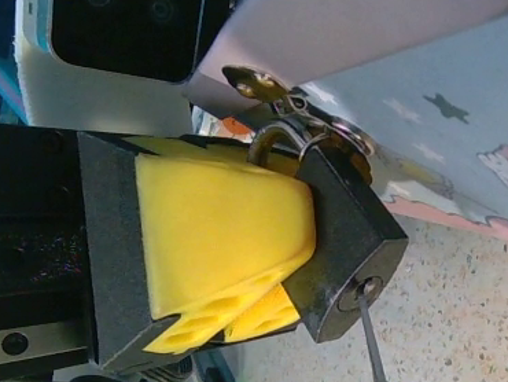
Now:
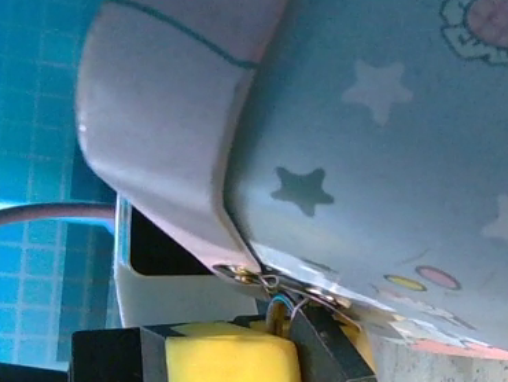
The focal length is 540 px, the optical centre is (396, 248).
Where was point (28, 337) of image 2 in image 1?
out of view
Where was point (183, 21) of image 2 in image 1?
out of view
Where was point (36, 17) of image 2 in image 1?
out of view
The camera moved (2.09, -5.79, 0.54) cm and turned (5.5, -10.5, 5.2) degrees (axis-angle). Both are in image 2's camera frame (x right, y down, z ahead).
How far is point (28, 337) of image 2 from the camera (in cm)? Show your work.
Match in image 1: out of view, so can't triangulate
Depth ≈ 64.0 cm
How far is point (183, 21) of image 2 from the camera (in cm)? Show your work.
Match in image 1: out of view, so can't triangulate
Depth ≈ 4.8 cm
